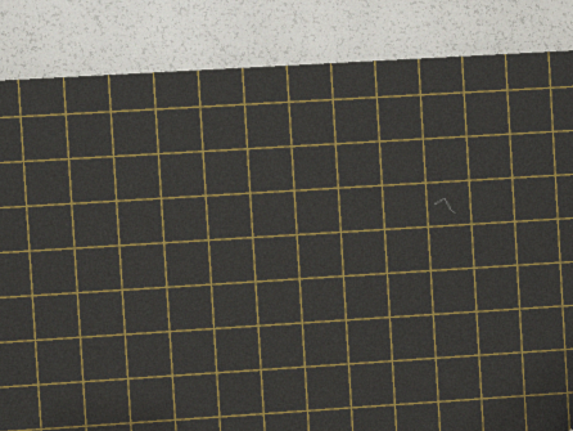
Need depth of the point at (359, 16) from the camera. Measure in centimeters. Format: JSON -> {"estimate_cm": 26.9}
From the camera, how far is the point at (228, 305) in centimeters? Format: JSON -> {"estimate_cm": 26.0}
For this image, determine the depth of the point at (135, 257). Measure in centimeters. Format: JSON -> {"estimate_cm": 26.0}
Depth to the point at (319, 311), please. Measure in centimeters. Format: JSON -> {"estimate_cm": 26.1}
